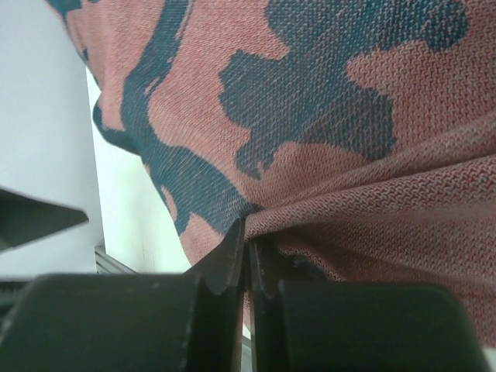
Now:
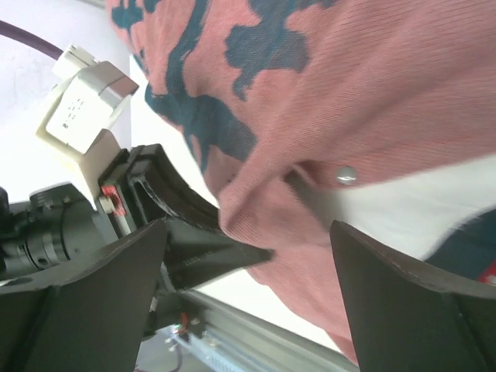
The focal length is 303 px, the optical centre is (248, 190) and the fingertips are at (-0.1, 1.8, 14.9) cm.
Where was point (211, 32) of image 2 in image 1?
[195, 54]
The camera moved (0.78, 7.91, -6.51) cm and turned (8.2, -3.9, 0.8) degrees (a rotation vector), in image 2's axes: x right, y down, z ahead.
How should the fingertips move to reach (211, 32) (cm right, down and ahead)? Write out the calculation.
Same point in image 1: (195, 54)
Lens distortion: small
With the camera's turn undone = (195, 54) rotated by (-8.2, 3.9, -0.8) degrees = (217, 105)
Parallax in y = 105 − 32 = 73 px
Pixels from centre = 105 − 190 = -85 px
Depth = (focal length × move down − pixels from centre × move ahead) / parallax = (303 × 7.91 − (-85) × (-6.51)) / 73 = (2396.73 − 553.35) / 73 = 1843.38 / 73 = 25.3 cm
Right of the camera = (x − centre x) × depth / focal length = (211 − 248) × 25.3 / 303 = -3.1 cm
Down from the camera = (y − centre y) × depth / focal length = (32 − 190) × 25.3 / 303 = -13.2 cm
From the fingertips = (right, down, depth) − fingertips = (-3.1, -13.2, 25.3) − (-0.1, 1.8, 14.9) = (-3.0, -15.0, 10.4) cm
Between the fingers? no
